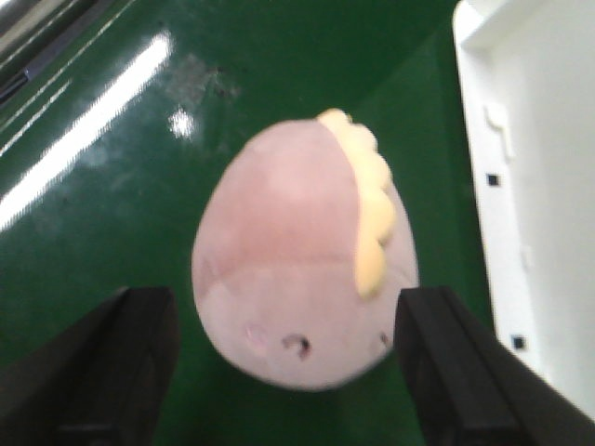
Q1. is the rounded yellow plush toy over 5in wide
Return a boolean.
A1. false

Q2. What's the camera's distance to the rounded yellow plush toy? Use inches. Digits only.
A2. 5.6

